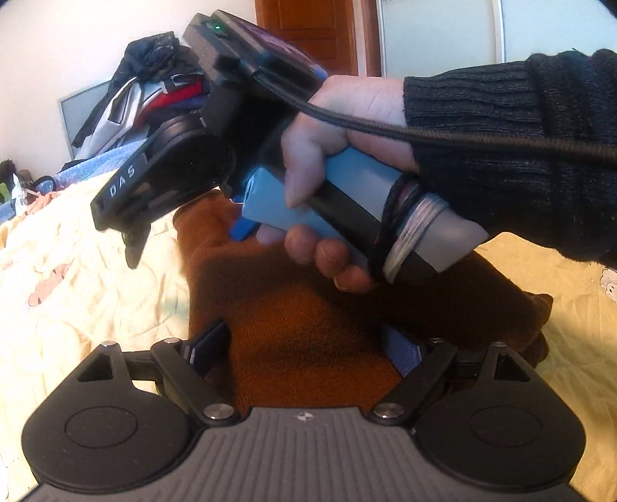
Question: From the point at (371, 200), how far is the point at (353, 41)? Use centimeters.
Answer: Best guess: 277.2 cm.

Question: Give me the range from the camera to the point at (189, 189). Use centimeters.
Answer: Somewhere near 14.3 cm.

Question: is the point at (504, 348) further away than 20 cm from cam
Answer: no

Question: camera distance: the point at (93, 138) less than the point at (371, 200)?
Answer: no

